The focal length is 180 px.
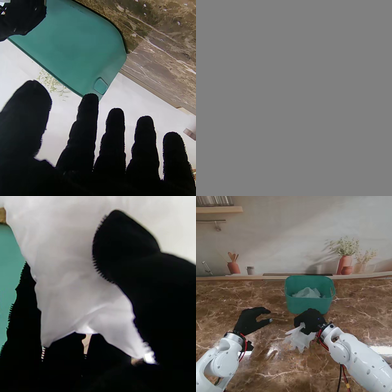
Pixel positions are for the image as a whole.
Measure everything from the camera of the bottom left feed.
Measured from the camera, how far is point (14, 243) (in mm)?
180

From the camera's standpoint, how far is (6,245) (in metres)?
0.17

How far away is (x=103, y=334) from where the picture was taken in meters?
0.10

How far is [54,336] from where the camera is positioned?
0.09 m

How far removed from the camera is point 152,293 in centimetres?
6.9

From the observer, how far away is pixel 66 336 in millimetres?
96

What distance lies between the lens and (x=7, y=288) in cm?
16.6

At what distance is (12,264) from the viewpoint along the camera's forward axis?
0.17 meters

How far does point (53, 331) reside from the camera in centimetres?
9.3
